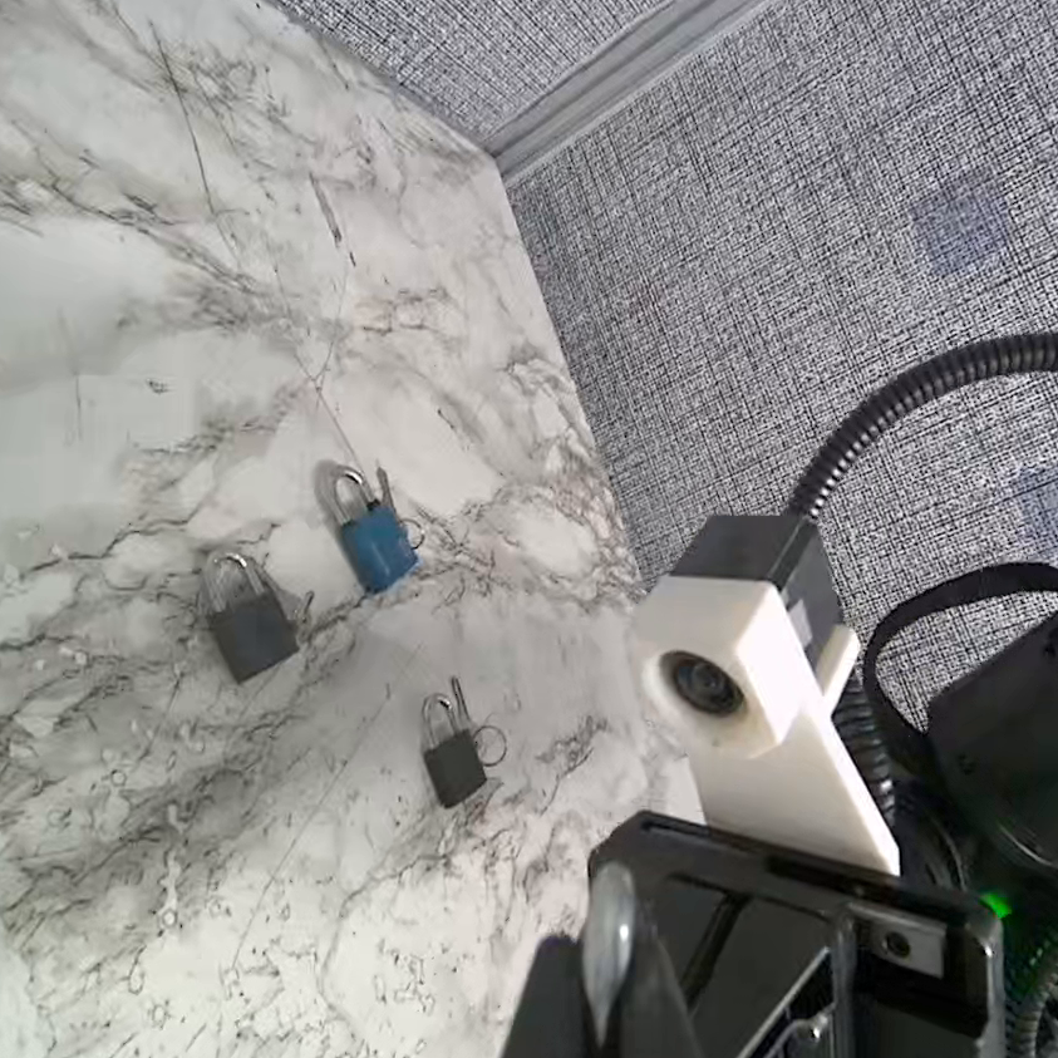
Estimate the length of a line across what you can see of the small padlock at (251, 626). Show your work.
True size ≈ 5.1 cm
Endpoints: (219, 555), (269, 667)
Size in pixels = √((269 − 219)² + (667 − 555)²) = 123 px
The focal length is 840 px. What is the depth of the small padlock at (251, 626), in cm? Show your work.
Depth = focal length × true size ÷ size in pixels = 840 × 5.1 ÷ 123 = 34.8 cm
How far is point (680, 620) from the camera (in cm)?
18.0
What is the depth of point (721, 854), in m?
0.22
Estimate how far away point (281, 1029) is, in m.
0.30
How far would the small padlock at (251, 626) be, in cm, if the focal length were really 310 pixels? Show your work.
Depth = focal length × true size ÷ size in pixels = 310 × 5.1 ÷ 123 = 12.9 cm
